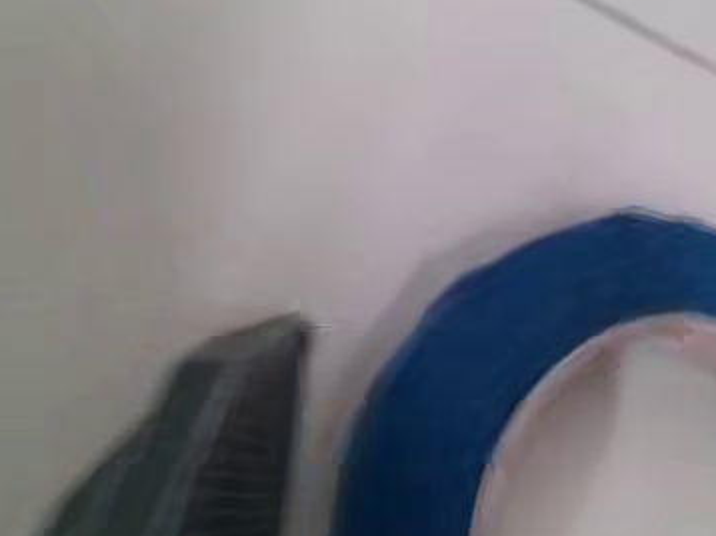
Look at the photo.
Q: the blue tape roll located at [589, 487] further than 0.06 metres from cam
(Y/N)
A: Y
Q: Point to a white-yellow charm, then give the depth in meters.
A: I can't tell, because I don't see any white-yellow charm.
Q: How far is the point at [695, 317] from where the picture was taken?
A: Along the camera's viewing axis, the point at [695, 317] is 0.117 metres out.
